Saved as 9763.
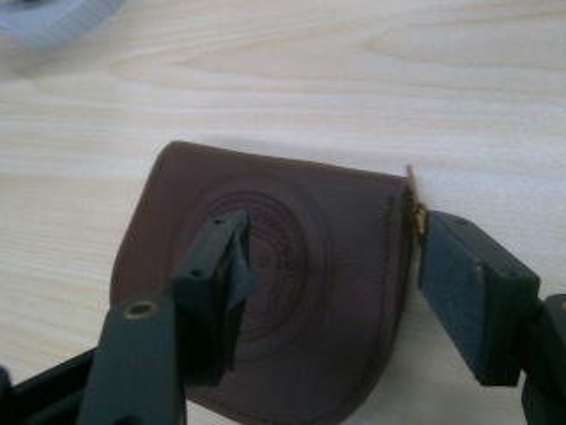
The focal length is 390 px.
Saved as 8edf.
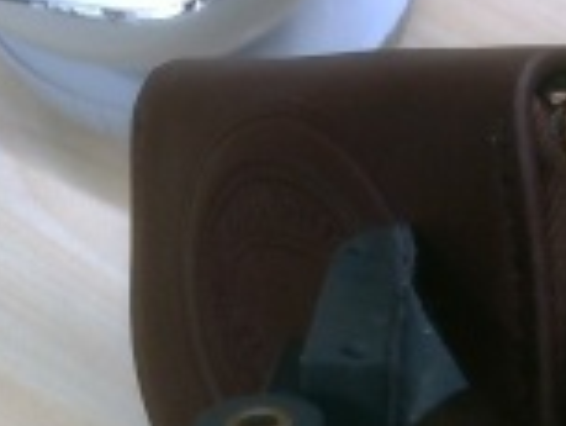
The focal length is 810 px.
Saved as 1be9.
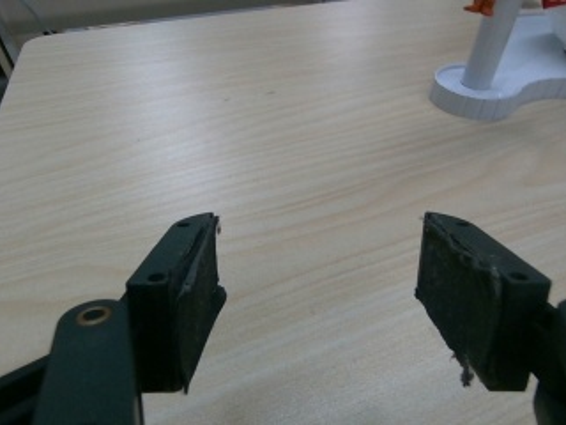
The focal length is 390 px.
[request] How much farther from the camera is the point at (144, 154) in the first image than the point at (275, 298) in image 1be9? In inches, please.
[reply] 1.3 inches
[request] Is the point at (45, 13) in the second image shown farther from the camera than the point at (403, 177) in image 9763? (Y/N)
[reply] Y
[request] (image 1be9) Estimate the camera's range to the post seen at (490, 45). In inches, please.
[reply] 9.5 inches
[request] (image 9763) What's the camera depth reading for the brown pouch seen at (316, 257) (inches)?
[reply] 5.5 inches
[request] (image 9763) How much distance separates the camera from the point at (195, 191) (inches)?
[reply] 6.5 inches
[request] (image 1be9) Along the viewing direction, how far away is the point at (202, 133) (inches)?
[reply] 9.5 inches
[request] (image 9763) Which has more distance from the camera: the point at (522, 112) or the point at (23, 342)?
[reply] the point at (23, 342)
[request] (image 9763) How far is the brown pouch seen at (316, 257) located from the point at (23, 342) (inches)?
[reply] 5.7 inches
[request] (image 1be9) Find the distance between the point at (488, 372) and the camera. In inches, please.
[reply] 2.8 inches
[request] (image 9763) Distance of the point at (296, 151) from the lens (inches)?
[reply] 6.2 inches
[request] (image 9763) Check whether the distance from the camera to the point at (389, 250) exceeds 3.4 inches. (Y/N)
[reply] Y
